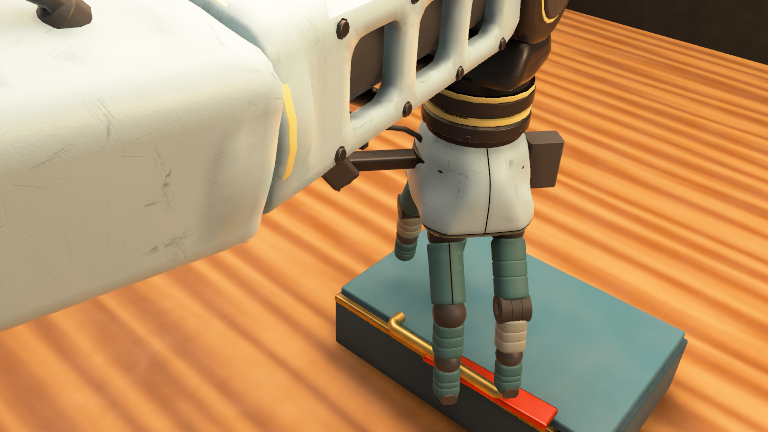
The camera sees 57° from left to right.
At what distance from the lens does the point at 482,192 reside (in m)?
0.37

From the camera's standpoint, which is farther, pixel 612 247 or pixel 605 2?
pixel 605 2

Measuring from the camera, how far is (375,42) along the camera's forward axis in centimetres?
23.1

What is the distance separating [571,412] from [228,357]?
260mm

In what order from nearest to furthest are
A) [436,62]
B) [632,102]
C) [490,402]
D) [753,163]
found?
1. [436,62]
2. [490,402]
3. [753,163]
4. [632,102]

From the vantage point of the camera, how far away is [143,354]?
547 mm

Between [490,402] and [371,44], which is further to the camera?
[490,402]

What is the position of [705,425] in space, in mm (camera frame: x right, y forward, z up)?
(232, 512, -151)

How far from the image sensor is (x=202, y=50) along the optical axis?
0.16 meters

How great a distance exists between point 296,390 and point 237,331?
0.08 m

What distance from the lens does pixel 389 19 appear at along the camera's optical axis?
0.713 ft

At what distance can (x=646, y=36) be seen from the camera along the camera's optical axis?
1.15m

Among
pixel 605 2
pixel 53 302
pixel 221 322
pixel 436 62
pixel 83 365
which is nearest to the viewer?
pixel 53 302

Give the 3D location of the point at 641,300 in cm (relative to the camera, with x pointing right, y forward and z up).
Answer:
(22.5, 62.1, -7.4)

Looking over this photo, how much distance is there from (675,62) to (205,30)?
1.04m

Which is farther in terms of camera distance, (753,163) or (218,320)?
(753,163)

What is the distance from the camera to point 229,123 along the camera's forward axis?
0.16m

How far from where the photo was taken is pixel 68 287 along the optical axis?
16.3 cm

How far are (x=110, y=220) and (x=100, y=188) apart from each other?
0.035 ft

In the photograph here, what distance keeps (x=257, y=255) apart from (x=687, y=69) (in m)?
0.73

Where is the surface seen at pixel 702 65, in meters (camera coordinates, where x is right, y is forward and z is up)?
(0.476, 1.060, 0.225)

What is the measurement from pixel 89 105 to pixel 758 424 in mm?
528

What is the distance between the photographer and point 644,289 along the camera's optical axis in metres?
0.63
